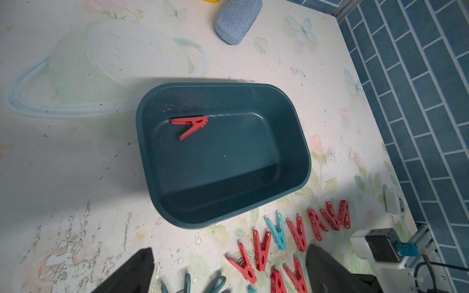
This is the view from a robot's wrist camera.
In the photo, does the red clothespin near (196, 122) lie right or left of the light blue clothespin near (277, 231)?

left

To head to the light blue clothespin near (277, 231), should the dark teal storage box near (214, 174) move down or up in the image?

down

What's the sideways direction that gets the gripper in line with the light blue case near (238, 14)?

right

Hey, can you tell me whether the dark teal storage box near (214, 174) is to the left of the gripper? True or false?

True.

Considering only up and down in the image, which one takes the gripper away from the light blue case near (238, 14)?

down

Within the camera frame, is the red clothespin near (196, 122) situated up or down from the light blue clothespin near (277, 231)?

up

